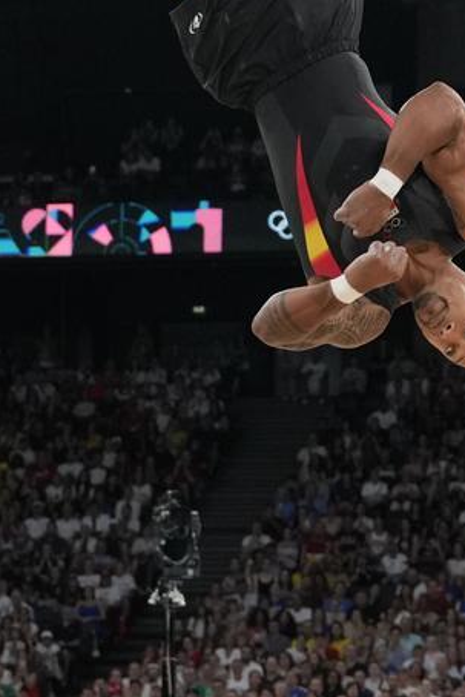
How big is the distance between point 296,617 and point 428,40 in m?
12.4

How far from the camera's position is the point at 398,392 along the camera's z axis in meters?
28.0

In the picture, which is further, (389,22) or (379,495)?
(389,22)

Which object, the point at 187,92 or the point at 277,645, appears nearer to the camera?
the point at 277,645

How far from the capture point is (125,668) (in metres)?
23.9

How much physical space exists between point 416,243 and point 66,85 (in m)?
29.7

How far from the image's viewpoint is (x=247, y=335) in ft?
115

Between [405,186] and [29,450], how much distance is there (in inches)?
829

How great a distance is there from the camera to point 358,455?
26.4m

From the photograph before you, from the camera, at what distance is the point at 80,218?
2832cm

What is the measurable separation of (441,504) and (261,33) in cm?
1753

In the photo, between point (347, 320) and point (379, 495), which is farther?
point (379, 495)

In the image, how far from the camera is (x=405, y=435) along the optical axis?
2673 centimetres

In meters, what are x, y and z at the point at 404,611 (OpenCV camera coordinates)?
(1.84, 2.82, 21.58)

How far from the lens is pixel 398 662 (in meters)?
20.7

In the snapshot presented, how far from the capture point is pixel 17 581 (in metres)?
24.6

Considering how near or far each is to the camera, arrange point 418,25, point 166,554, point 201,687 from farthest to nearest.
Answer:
point 418,25 → point 201,687 → point 166,554

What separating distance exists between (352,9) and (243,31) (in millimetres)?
462

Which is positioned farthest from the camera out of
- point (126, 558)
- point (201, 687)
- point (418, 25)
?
point (418, 25)

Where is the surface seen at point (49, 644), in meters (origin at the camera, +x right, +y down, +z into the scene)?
(-2.03, 3.30, 22.70)

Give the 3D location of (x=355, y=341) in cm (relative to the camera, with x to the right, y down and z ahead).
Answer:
(46, -3, 751)

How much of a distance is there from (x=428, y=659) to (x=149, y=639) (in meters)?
5.69

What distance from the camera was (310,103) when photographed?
7586mm
